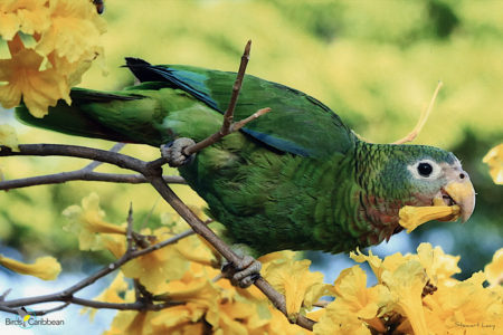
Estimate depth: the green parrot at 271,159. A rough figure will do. Close to 58 centimetres.
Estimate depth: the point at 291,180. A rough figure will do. Close to 58 centimetres.
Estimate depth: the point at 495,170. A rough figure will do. Close to 53 centimetres.
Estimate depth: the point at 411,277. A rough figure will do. Close to 46 centimetres.
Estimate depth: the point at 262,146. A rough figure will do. Close to 58 centimetres.
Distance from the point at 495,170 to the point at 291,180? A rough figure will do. That's roughly 13 centimetres.
